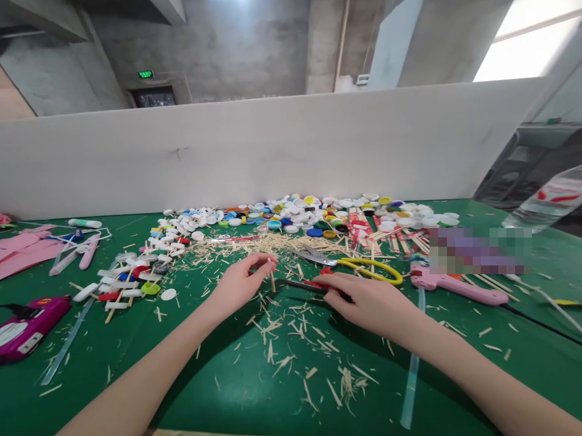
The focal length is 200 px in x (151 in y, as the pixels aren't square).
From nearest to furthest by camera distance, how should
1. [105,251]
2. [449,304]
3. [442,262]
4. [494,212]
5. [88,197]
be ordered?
[449,304] → [105,251] → [88,197] → [494,212] → [442,262]

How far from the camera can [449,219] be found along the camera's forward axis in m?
0.610

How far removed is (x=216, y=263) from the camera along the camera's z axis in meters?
0.407

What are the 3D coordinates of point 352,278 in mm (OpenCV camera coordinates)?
(76, 106, 283)

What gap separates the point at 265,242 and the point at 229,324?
0.243 meters

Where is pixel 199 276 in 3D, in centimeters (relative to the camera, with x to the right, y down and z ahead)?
(-18.4, 15.7, 36.6)

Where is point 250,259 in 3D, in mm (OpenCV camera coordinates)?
(-67, 87, 306)

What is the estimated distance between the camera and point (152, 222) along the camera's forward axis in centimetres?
57.8

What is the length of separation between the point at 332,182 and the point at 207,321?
1.953 ft

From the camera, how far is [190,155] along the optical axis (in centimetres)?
51.7

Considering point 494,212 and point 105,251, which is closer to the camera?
point 105,251

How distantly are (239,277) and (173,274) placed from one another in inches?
7.51

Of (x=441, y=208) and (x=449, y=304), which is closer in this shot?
(x=449, y=304)

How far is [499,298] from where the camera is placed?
1.178 ft

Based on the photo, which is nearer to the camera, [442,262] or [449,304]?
[449,304]

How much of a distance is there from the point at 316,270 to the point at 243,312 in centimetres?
17.2

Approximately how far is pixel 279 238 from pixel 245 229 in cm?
10.9

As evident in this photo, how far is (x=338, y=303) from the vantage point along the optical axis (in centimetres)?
26.9

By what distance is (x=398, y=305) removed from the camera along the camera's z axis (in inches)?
9.93

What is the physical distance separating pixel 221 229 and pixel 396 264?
42.4 centimetres

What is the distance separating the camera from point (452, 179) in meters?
0.722

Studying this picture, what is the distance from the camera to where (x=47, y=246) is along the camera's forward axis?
16.40 inches

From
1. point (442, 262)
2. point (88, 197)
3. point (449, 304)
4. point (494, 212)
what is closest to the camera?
point (449, 304)
